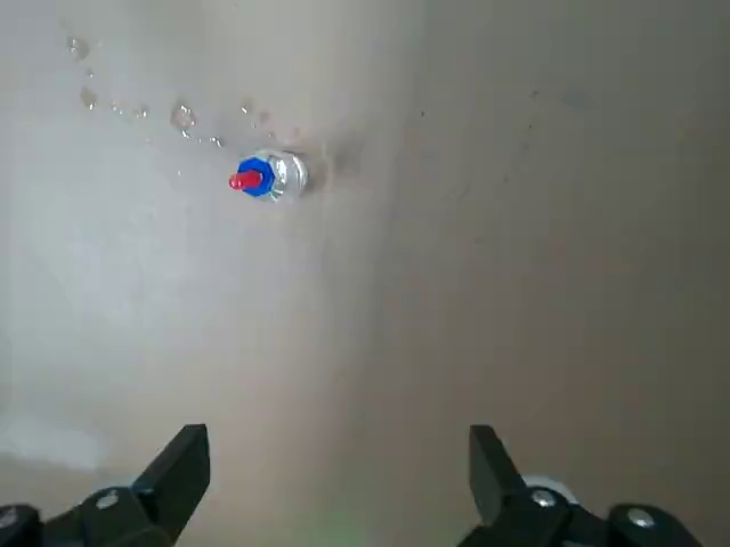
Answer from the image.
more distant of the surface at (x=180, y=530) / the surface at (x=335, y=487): the surface at (x=335, y=487)
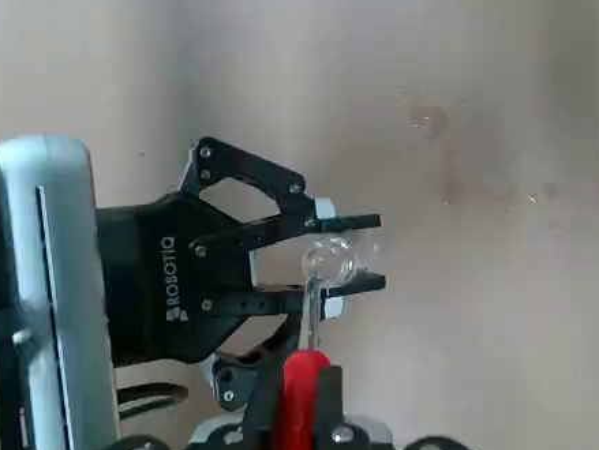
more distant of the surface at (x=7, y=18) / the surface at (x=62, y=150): the surface at (x=7, y=18)
